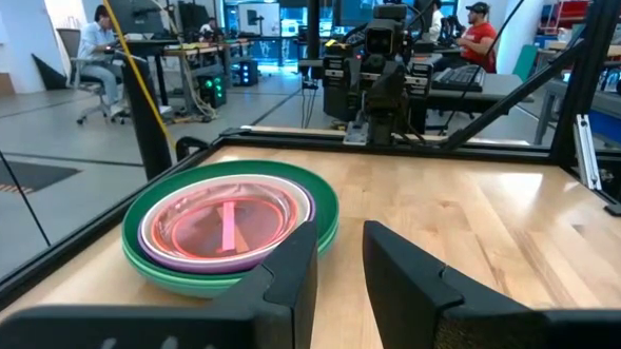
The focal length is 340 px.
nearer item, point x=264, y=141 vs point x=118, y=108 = point x=264, y=141
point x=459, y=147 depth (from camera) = 29.1 inches
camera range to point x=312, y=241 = 3.5 inches
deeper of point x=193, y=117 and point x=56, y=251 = point x=193, y=117
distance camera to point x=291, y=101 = 179.0 inches
